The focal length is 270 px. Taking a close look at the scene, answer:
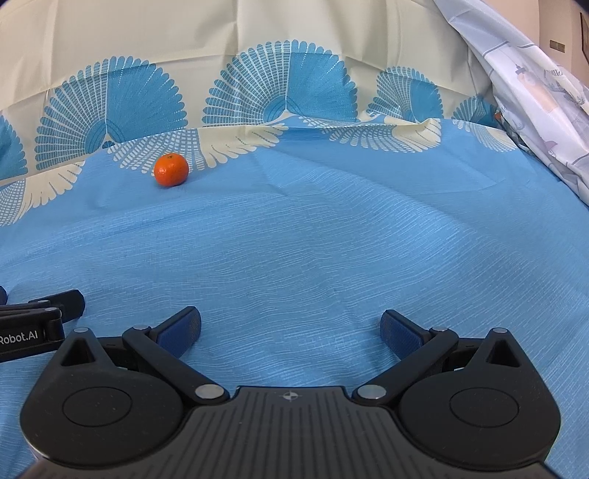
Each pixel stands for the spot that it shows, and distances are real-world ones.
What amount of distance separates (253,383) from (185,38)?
0.452 m

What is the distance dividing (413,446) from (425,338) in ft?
0.182

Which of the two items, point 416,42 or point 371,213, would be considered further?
point 416,42

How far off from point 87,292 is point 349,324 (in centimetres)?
17.1

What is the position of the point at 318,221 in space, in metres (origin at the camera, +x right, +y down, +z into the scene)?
(0.020, -0.020, 0.210)

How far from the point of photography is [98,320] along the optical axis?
135 mm

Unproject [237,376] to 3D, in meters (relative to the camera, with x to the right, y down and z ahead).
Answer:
(-0.025, 0.059, 0.115)

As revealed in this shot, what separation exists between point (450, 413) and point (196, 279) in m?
0.154

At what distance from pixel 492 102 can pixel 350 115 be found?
1.756 ft

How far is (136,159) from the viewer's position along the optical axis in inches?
11.93

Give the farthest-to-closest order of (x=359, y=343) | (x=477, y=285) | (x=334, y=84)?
(x=334, y=84) → (x=477, y=285) → (x=359, y=343)

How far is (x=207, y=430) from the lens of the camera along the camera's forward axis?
0.144 feet

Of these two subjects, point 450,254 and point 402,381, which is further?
point 450,254

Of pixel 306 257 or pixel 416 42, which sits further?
pixel 416 42

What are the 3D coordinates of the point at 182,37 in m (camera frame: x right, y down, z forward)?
(-0.168, -0.320, 0.307)

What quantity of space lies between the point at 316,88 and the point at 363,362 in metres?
0.421

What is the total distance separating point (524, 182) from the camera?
0.305 metres

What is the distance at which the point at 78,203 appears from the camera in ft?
0.787

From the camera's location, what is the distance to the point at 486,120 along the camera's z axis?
1.881 ft

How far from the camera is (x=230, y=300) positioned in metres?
0.153

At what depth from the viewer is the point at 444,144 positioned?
393 mm

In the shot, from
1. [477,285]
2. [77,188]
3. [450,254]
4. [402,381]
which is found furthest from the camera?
[77,188]

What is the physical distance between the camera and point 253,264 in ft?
0.579
